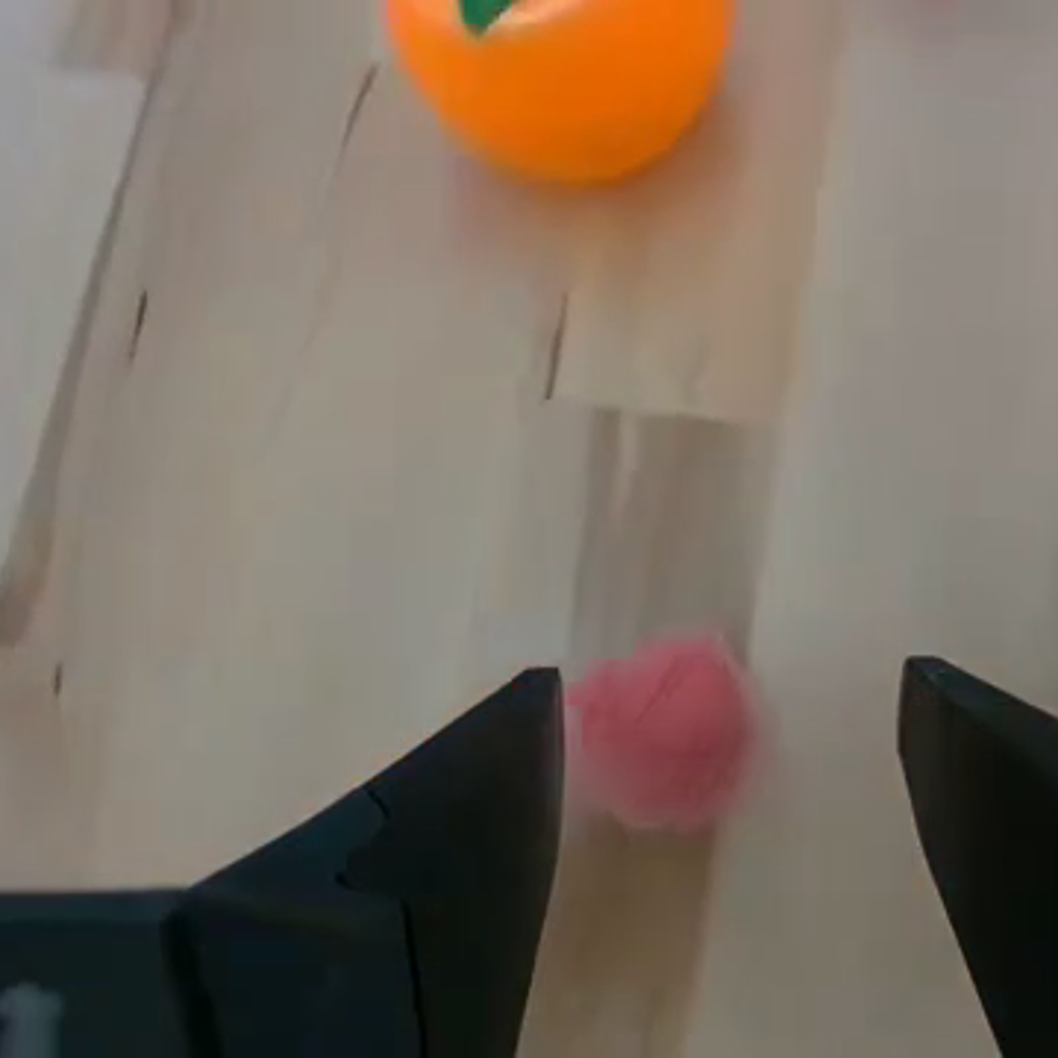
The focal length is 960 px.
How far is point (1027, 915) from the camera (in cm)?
7.7
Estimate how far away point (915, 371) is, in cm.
15.1
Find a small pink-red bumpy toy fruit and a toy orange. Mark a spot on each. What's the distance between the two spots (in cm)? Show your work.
Small pink-red bumpy toy fruit: at (665, 703), depth ≈ 13.9 cm
Toy orange: at (565, 83), depth ≈ 13.2 cm
Offset in the image plane ≈ 8.9 cm
Depth offset = 13.9 - 13.2 = 0.7 cm
Straight-line distance = √(offset in the image plane² + depth offset²) = √(8.9² + 0.7²) = 8.9 cm
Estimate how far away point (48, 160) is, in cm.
18.5
